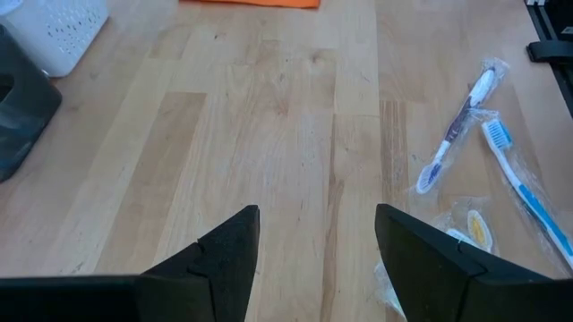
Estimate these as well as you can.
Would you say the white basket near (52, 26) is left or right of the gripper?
Left
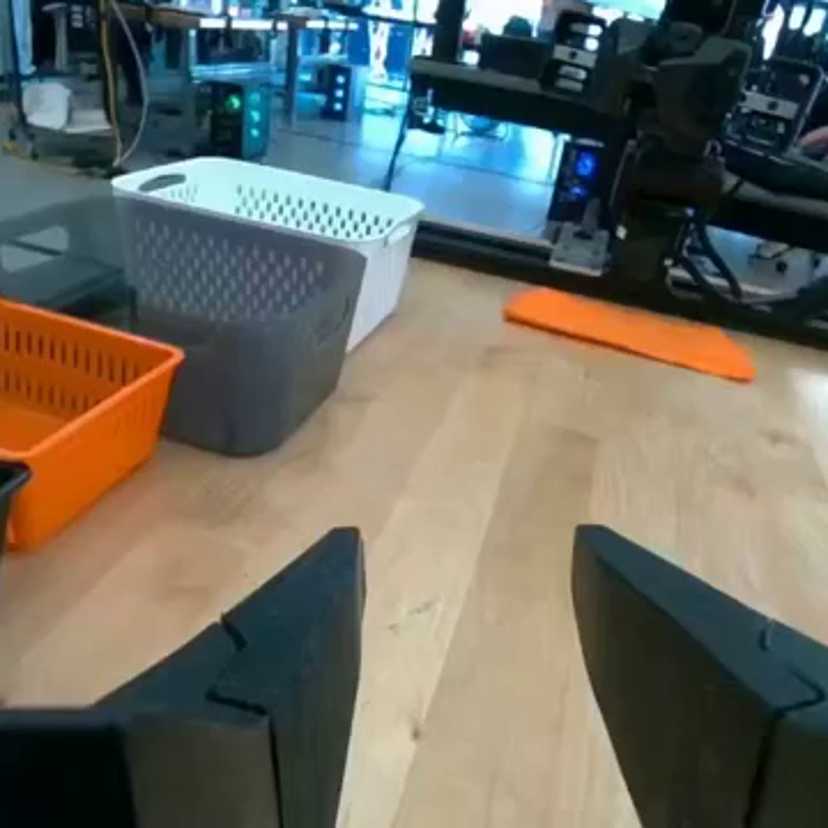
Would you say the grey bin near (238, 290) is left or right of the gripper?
Left
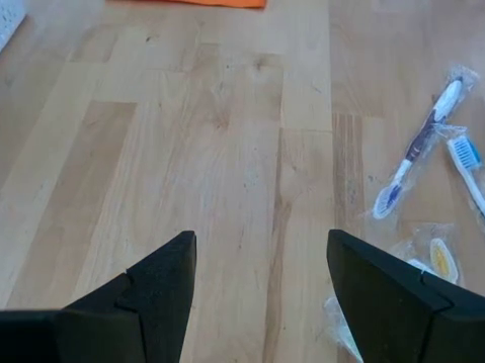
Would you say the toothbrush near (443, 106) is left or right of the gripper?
Right
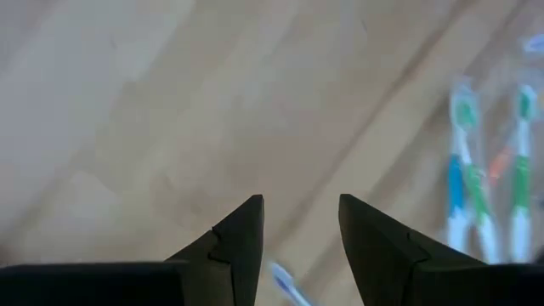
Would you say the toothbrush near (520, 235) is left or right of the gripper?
Right
